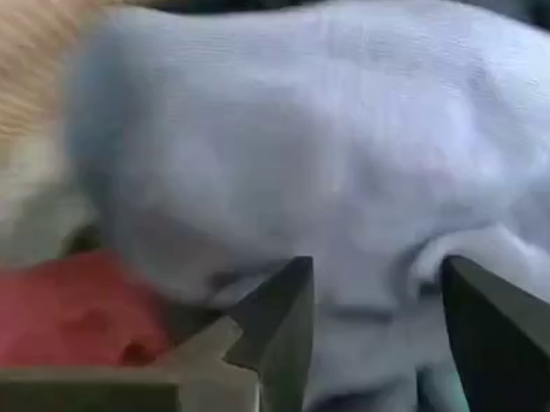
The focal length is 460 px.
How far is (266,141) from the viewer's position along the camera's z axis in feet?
0.291

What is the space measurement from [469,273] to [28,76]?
0.196m

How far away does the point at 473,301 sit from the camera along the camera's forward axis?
8.1 centimetres

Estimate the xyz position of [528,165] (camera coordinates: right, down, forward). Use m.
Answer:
(0.057, -0.009, 0.096)

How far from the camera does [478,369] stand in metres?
0.079

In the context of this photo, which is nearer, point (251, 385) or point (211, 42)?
point (251, 385)

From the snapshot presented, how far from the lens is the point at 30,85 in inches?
8.09

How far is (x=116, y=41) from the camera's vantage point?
88 mm

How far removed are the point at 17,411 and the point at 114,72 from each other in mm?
67

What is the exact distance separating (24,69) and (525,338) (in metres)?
0.214

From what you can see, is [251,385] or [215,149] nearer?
[251,385]

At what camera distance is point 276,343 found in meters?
0.069

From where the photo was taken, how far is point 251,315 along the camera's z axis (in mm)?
76

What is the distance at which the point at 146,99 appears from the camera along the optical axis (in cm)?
8.8

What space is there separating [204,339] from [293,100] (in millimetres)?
45

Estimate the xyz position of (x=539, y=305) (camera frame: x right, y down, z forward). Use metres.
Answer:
(0.045, 0.017, 0.073)

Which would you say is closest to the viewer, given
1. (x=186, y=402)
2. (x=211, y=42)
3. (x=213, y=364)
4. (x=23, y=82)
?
(x=186, y=402)

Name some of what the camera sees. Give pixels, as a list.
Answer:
- pale blue-grey garment [339, 128]
